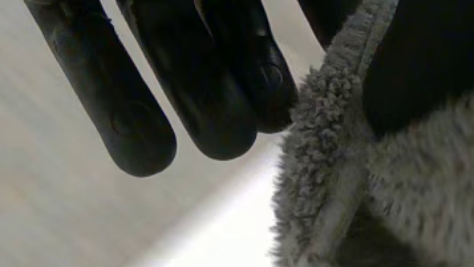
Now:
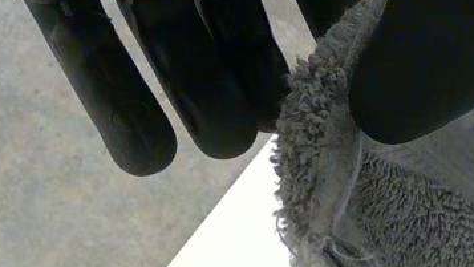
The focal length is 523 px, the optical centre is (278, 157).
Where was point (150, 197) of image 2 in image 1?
[103, 213]
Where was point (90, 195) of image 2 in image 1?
[33, 199]
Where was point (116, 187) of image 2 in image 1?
[65, 195]
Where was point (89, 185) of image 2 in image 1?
[34, 187]
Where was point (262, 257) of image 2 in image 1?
out of view
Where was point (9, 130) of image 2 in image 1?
out of view
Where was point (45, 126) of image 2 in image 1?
out of view
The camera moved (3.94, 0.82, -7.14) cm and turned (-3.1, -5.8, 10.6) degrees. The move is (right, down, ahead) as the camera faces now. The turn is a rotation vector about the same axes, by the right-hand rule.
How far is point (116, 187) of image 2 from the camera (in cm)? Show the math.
In image 1: (65, 195)
Lens distortion: small
Corrected for the turn = (65, 195) rotated by (3.1, 5.8, -10.6) degrees = (132, 198)
Parallax in x = 132 - 116 = 16 px
Pixels from centre = 132 - 278 = -146 px
Depth = (focal length * move right - pixels from centre * move ahead) / parallax = (523 * 3.94 - (-146) * (-7.14)) / 16 = (2060.62 - 1042.44) / 16 = 1018.18 / 16 = 63.6 cm
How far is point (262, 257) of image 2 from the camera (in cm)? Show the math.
In image 1: out of view, so can't triangulate
Depth ~ 47.7 cm
